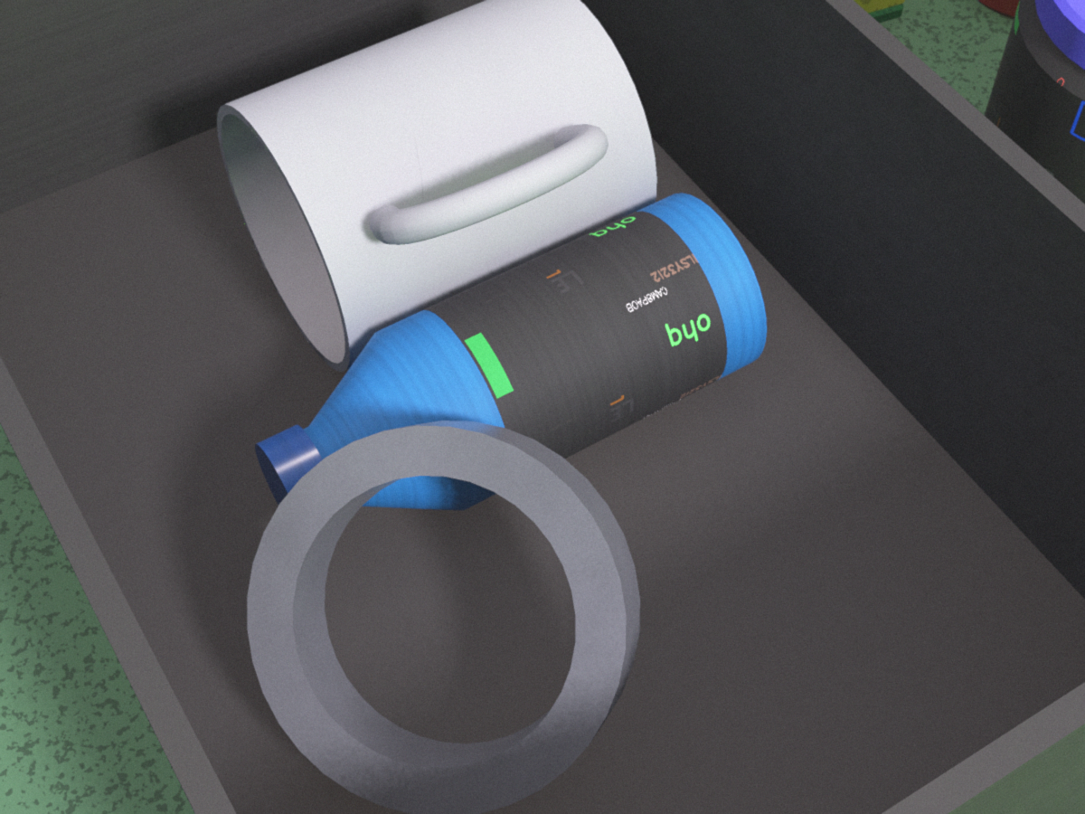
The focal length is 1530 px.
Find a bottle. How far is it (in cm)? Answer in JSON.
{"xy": [549, 349], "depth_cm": 44.1}
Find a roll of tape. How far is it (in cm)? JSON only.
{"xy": [324, 686], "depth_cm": 41.0}
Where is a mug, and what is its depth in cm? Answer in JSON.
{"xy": [429, 146], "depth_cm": 45.0}
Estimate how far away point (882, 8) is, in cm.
60.7
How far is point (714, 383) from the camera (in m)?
0.504
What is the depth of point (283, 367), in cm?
50.8
